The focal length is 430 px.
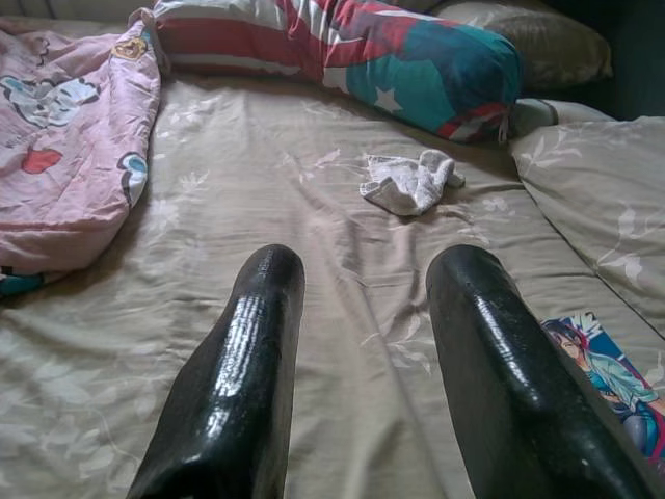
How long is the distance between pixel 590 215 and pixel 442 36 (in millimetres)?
391

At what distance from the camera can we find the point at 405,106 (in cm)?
77.5

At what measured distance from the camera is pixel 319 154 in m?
0.724

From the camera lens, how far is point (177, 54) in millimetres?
891

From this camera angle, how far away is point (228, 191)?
62.3cm

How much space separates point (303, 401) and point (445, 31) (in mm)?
653

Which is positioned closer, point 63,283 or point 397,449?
point 397,449

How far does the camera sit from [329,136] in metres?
0.769

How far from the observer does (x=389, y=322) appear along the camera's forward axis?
0.467m

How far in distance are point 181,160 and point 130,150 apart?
80 mm

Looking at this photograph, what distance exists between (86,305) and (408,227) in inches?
16.50

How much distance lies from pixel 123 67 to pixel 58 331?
0.579m

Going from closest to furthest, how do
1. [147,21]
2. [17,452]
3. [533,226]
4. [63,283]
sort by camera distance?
[17,452] < [63,283] < [533,226] < [147,21]

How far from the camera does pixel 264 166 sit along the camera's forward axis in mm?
681

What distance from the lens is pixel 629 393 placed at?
408mm

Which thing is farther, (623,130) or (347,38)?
(347,38)

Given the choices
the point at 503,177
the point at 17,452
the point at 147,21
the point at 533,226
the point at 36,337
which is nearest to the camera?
the point at 17,452

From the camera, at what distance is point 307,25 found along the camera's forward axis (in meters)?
0.832

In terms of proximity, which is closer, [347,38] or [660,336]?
[660,336]

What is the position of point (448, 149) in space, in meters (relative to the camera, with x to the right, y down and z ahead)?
(0.209, -0.183, 0.764)

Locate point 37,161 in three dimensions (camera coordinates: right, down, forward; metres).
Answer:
(-0.441, -0.130, 0.615)

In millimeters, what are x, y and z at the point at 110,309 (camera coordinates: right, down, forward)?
(-242, 65, 448)

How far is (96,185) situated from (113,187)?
35mm
